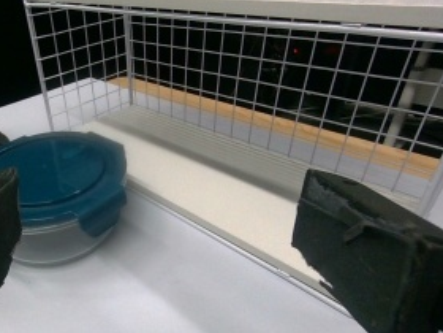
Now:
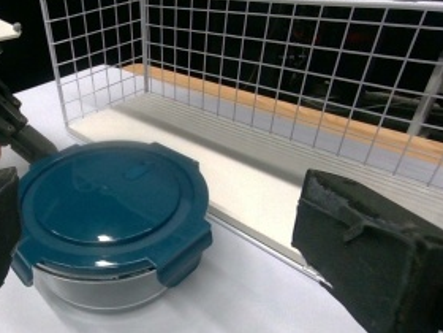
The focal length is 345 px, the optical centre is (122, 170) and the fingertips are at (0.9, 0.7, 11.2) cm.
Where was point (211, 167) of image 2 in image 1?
[192, 176]
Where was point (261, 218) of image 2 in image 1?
[240, 224]
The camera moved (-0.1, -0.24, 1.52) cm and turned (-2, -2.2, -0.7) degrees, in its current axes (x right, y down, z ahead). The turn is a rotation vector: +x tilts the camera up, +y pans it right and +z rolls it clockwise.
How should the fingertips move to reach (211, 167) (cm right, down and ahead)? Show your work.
Match in image 1: (192, 176)
Lens distortion: small
Without the rotation = (192, 176) rotated by (2, 2.2, 0.7) degrees = (206, 165)
Parallax in x = 206 - 211 = -5 px, too small to triangulate
Depth ≈ 36.2 cm
Right of the camera = (x - centre x) · depth / focal length = (211 - 122) · 36.2 / 345 = 9.3 cm
Down from the camera = (y - centre y) · depth / focal length = (167 - 170) · 36.2 / 345 = -0.3 cm
From the fingertips = (right, down, depth) - fingertips = (9.3, -0.3, 36.2) - (0.9, 0.7, 11.2) = (8.4, -1.0, 25.0) cm
Would closing now pinch that exact spot? no
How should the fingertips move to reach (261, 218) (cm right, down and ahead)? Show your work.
Match in image 1: (240, 224)
Lens distortion: small
Without the rotation = (240, 224) rotated by (2, 2.2, 0.7) degrees = (254, 214)
Parallax in x = 254 - 261 = -7 px, too small to triangulate
Depth ≈ 29.4 cm
Right of the camera = (x - centre x) · depth / focal length = (261 - 122) · 29.4 / 345 = 11.8 cm
Down from the camera = (y - centre y) · depth / focal length = (218 - 170) · 29.4 / 345 = 4.1 cm
From the fingertips = (right, down, depth) - fingertips = (11.8, 4.1, 29.4) - (0.9, 0.7, 11.2) = (10.9, 3.4, 18.2) cm
Would closing now pinch that exact spot? no
